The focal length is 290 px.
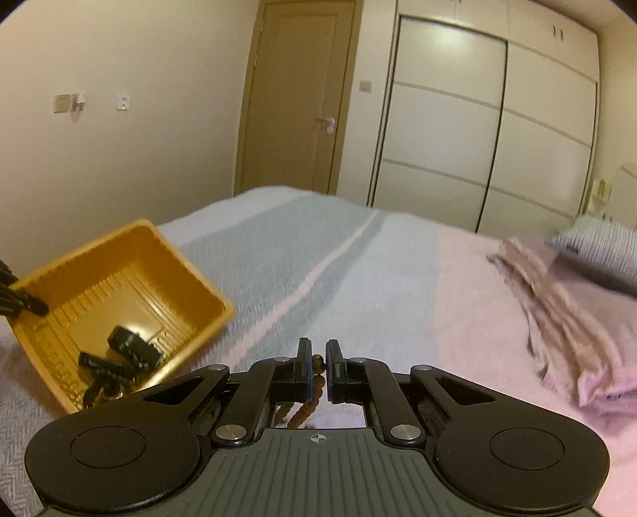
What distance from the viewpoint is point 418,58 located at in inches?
67.96

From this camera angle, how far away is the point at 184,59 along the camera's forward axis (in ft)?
4.610

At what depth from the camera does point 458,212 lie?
6.876ft

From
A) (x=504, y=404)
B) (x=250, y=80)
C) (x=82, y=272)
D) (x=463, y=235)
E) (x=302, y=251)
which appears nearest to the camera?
(x=504, y=404)

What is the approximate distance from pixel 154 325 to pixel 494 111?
2.437 metres

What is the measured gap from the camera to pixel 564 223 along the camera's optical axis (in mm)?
1769

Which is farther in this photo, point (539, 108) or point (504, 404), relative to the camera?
point (539, 108)

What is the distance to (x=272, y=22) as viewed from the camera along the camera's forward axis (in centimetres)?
183.8

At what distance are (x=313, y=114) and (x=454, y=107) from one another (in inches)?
43.57

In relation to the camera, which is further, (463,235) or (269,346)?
(463,235)

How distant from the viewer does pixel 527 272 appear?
693 mm

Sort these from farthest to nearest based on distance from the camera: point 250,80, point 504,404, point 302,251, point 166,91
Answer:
point 250,80
point 166,91
point 302,251
point 504,404

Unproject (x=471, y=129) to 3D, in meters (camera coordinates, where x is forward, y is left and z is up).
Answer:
(1.819, -1.165, 1.091)

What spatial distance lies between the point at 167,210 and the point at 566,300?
214.4 cm

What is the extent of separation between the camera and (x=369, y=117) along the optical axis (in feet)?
6.549

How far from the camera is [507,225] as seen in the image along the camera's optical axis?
1.965 m

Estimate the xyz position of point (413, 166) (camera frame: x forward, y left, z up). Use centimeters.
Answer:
(207.9, -74.1, 82.4)

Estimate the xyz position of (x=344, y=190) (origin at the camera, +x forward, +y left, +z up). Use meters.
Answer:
(2.266, -0.217, 0.657)

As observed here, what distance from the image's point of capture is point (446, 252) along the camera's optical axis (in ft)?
3.018

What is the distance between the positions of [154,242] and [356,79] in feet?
7.071

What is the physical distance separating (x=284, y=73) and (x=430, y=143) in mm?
1295

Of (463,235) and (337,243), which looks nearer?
(337,243)

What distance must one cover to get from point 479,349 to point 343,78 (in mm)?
2193
